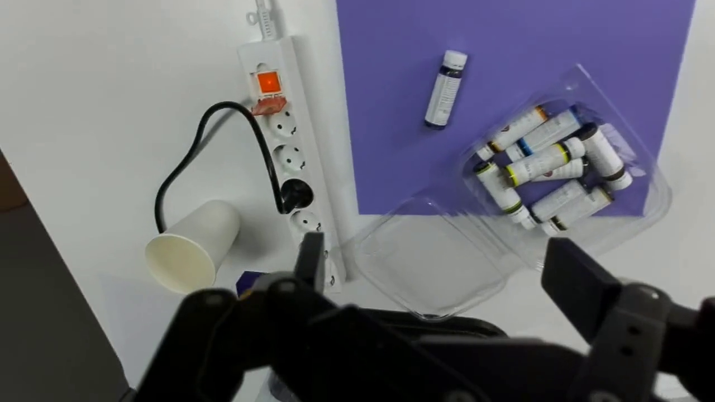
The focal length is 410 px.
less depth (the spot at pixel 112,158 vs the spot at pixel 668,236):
spot at pixel 668,236
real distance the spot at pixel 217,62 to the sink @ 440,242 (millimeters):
Not in frame.
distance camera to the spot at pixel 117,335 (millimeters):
733
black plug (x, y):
296,194
